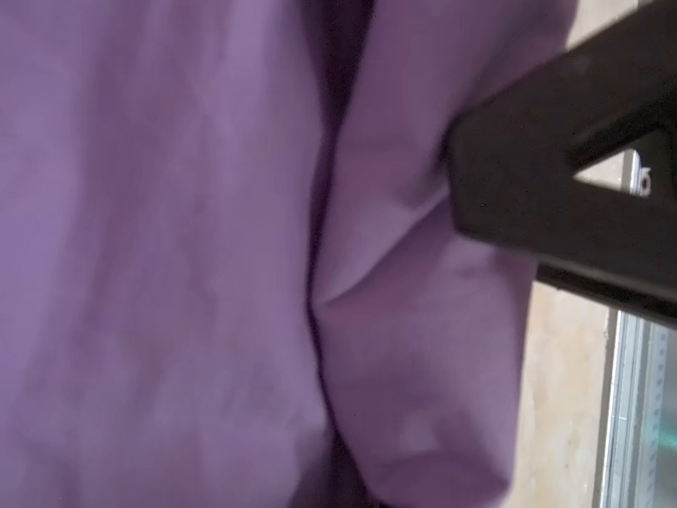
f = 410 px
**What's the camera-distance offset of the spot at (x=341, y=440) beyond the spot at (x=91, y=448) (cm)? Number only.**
2.2

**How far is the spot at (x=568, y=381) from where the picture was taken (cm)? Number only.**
17.0

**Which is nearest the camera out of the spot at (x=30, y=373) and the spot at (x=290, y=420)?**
spot at (x=30, y=373)

